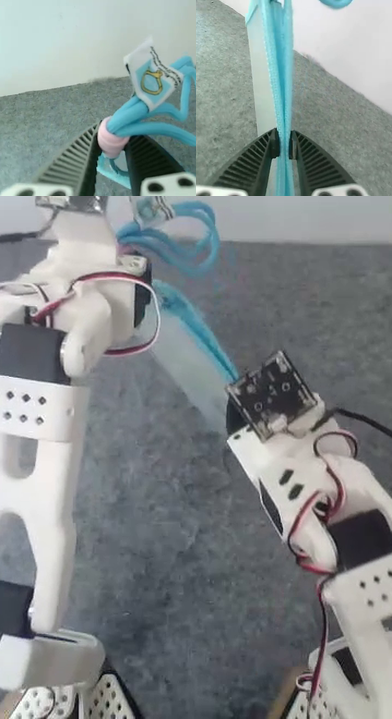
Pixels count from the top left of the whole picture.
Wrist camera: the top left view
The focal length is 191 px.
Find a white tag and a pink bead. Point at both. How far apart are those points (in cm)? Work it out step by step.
White tag: pixel (154, 75), depth ≈ 9.6 cm
Pink bead: pixel (109, 141), depth ≈ 10.3 cm
Gap across the image ≈ 4.2 cm
Depth gap = 10.3 − 9.6 = 0.7 cm
Total distance = √(gap across the image² + depth gap²) = √(4.2² + 0.7²) = 4.3 cm
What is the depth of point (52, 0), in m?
0.297
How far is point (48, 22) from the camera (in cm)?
32.3
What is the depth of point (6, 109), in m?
0.387
